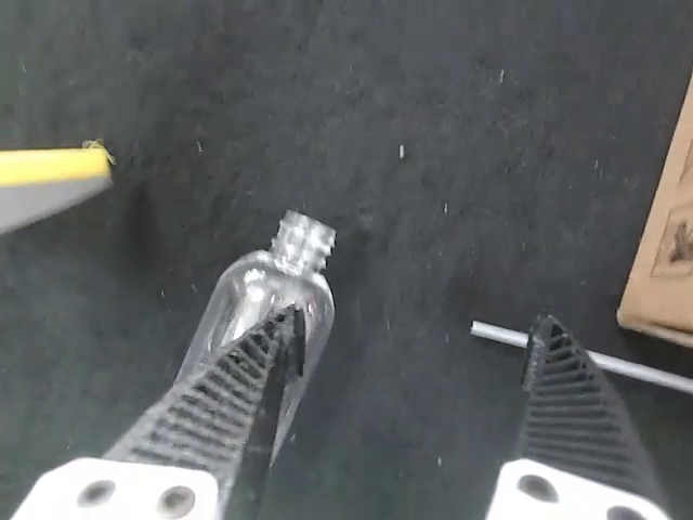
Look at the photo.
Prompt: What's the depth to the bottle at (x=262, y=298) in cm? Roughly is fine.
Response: around 19 cm

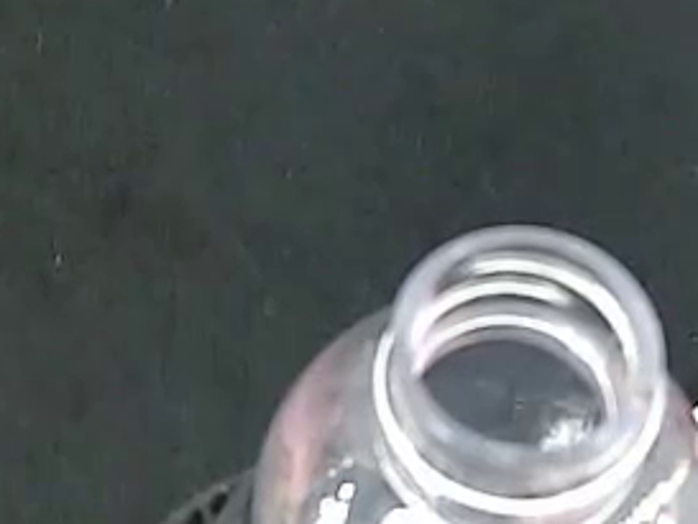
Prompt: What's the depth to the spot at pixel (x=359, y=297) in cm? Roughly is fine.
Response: around 25 cm

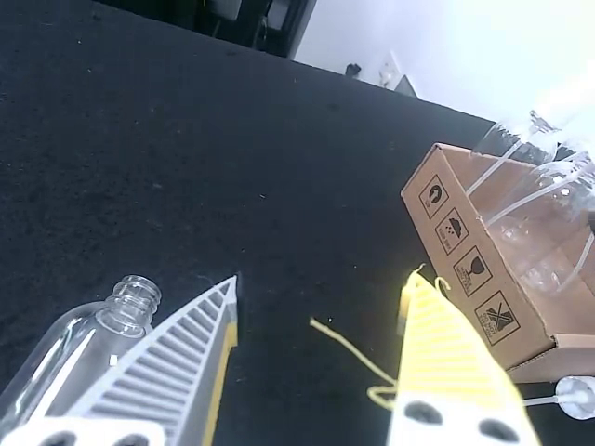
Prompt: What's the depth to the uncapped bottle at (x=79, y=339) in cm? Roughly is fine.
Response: around 19 cm

